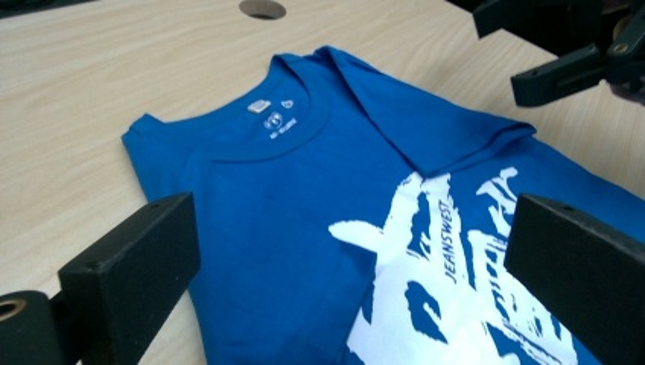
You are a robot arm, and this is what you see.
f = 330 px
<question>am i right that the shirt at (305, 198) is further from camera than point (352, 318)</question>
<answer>yes</answer>
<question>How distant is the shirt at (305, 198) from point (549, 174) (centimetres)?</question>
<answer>~19.8 cm</answer>
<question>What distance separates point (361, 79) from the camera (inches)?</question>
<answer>Its depth is about 10.7 in.</answer>
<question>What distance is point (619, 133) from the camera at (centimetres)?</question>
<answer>Point (619, 133) sits about 31.9 cm away.</answer>
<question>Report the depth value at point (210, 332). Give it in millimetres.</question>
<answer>Maybe 146 mm.</answer>
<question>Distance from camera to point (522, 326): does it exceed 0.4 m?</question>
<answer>no</answer>
